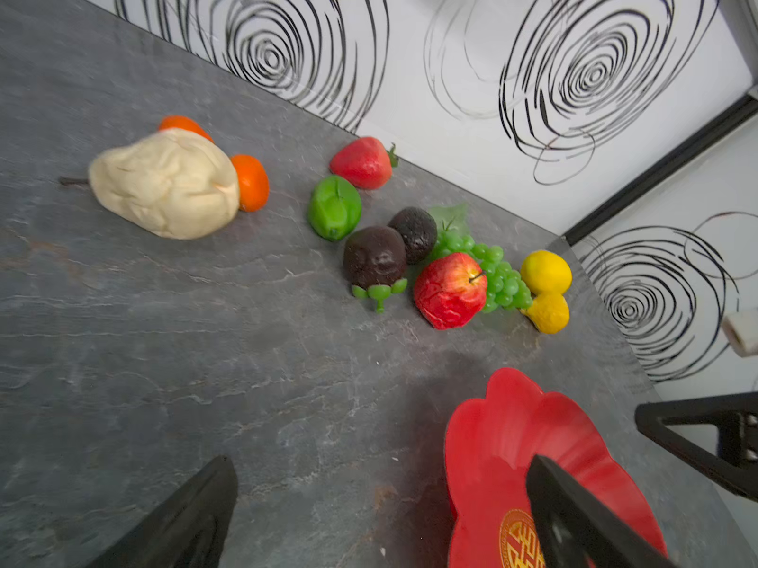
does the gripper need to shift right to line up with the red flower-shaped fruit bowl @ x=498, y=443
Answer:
yes
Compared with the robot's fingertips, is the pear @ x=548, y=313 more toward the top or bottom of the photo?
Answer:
The pear @ x=548, y=313 is nearer the top of the photo than the robot's fingertips.
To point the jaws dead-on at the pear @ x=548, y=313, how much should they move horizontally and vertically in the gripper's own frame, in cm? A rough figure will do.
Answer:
Shift 23cm right and 14cm down.
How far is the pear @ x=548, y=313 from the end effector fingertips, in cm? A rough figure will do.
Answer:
That's about 41cm.
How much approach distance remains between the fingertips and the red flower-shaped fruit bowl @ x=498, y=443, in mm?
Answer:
About 131mm, forward only.
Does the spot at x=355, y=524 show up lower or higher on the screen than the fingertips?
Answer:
In the photo, the spot at x=355, y=524 appears lower than the fingertips.
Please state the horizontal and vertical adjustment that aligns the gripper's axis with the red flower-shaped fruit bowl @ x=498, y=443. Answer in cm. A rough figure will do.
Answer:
The gripper should go 10cm right and 15cm down.
